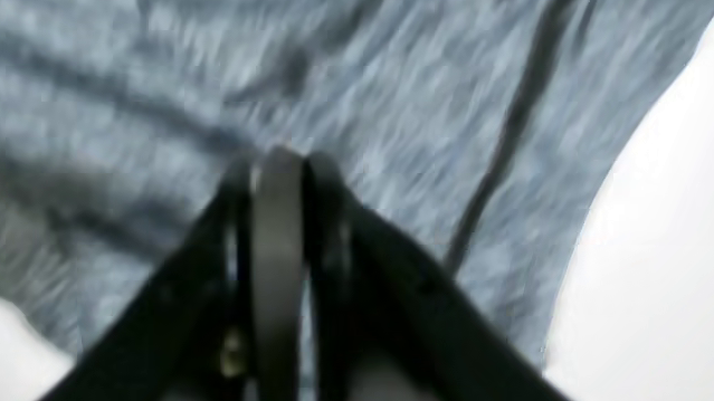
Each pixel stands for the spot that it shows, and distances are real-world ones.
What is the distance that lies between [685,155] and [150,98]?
20.2 centimetres

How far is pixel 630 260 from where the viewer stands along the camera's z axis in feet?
0.824

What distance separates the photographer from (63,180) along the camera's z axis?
19.1 cm

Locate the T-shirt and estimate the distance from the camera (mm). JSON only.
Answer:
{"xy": [79, 17], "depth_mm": 186}

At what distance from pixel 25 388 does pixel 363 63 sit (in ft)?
0.526

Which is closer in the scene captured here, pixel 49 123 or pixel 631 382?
pixel 49 123

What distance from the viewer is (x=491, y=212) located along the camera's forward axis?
0.236 meters

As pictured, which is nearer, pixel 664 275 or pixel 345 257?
pixel 345 257

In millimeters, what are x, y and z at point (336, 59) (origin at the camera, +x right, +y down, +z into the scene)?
(-8, -48, 212)

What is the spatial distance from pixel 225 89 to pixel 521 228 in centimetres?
12.2

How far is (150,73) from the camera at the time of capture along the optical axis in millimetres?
195

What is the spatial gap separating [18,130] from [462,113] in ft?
0.496

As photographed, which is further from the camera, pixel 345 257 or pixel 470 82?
pixel 470 82

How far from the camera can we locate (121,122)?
0.638ft

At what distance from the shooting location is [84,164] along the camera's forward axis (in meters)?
0.193

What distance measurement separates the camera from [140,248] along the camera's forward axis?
20.1cm

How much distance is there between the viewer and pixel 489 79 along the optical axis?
23.0 cm

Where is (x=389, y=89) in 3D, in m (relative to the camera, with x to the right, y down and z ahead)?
(0.010, -0.039, 0.219)
